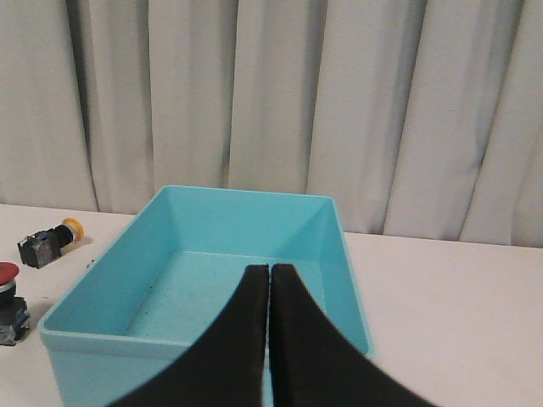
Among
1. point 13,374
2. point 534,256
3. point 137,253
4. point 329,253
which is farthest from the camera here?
point 534,256

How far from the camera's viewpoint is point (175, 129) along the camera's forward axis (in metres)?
0.648

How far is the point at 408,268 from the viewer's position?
61.0 cm

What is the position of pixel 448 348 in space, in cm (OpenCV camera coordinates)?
(19.4, 16.8, 45.6)

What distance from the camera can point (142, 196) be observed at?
2.332ft

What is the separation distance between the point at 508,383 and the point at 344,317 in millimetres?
182

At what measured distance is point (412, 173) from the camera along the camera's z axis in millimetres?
644

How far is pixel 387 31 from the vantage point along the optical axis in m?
0.566

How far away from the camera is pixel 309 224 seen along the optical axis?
1.907 feet

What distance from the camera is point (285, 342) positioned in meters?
0.076

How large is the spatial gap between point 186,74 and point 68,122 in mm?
207

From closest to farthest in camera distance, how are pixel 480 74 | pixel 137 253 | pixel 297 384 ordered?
1. pixel 297 384
2. pixel 137 253
3. pixel 480 74

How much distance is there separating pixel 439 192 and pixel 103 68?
54.2 centimetres

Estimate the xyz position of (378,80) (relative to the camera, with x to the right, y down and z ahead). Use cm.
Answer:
(15.6, -15.9, 59.3)

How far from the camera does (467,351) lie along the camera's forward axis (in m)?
0.453

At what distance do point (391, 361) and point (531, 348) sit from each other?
0.166 m

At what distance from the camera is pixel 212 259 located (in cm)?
58.7

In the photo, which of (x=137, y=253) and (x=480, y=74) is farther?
(x=480, y=74)

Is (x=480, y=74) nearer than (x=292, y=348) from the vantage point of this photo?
No

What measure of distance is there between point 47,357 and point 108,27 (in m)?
0.436

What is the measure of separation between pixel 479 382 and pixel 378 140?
13.80 inches

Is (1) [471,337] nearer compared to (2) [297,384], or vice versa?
(2) [297,384]

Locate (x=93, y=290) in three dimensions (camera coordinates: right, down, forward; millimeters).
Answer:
(-154, 85, 371)
